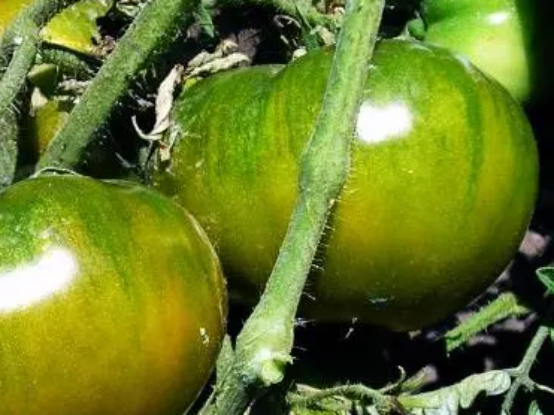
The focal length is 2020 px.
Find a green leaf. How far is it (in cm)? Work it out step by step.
Location: (453, 399)
Endpoints: (412, 414), (509, 375)
Apparent size = √((509 - 412)² + (414 - 375)²) = 105 px
Actual size ≈ 2.6 cm
Depth = focal length · actual size / apparent size = 2020 · 2.6 / 105 = 50.0 cm
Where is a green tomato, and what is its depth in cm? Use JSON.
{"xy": [17, 336], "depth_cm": 43.1}
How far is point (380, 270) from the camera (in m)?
0.461
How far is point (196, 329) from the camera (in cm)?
44.2
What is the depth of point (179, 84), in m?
0.502
